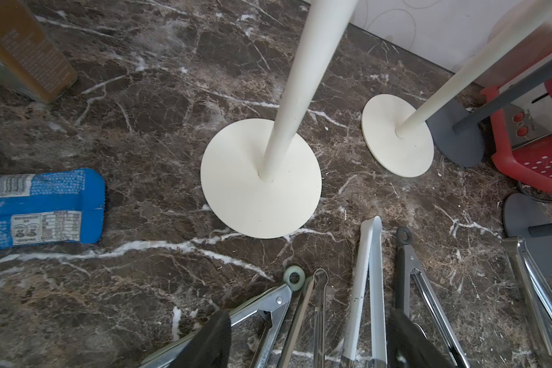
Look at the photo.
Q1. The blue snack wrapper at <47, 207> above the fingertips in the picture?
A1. Yep.

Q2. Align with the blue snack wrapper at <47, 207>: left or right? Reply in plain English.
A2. Relative to the gripper, the blue snack wrapper at <47, 207> is on the left.

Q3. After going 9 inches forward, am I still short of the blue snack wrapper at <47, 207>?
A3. Nope

